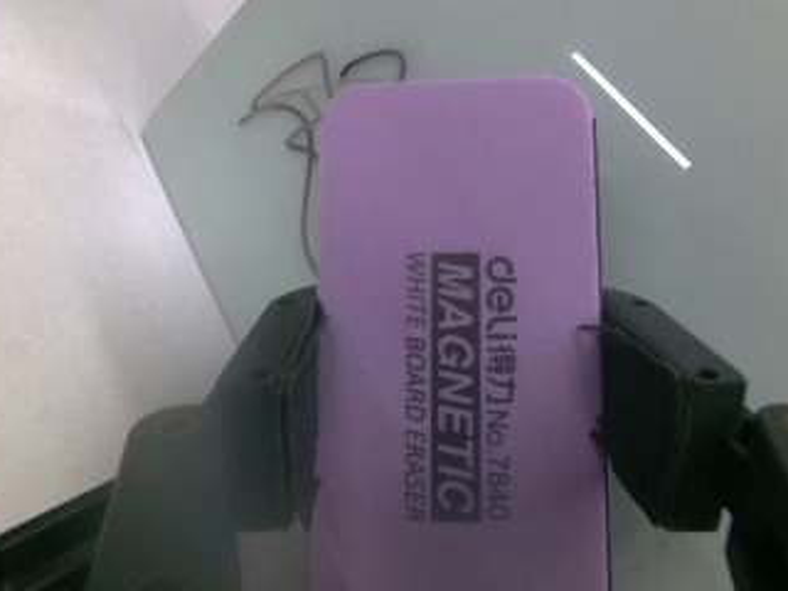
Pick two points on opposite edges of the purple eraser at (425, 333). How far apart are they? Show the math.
Real size ≈ 4.1 cm
Edge pixels: (323, 333), (589, 333)
Size in pixels = 589 - 323 = 266 px
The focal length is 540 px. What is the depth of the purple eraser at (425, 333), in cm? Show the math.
Depth = focal length * real size / size in pixels = 540 * 4.1 / 266 = 8.3 cm
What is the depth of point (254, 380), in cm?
7.0
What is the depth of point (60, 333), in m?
0.14
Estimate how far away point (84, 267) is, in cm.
15.0
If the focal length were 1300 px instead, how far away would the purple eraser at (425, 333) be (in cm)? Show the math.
Depth = focal length * real size / size in pixels = 1300 * 4.1 / 266 = 20.0 cm
